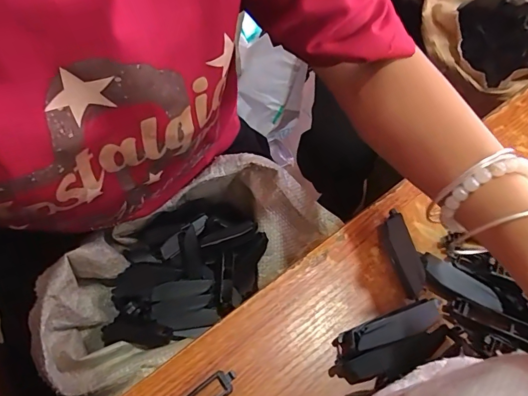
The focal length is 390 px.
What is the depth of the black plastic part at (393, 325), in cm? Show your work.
Opposite edges: (332, 345), (439, 302)
Real size ≈ 8.7 cm
Size in the image = √((439 − 332)² + (345 − 302)²) = 115 px
Depth = focal length × real size ÷ size in the image = 390 × 8.7 ÷ 115 = 29.5 cm
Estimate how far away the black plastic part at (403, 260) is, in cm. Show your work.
Opposite edges: (387, 217), (422, 292)
Real size ≈ 7.0 cm
Size in the image = √((422 − 387)² + (292 − 217)²) = 83 px
Depth = focal length × real size ÷ size in the image = 390 × 7.0 ÷ 83 = 32.9 cm
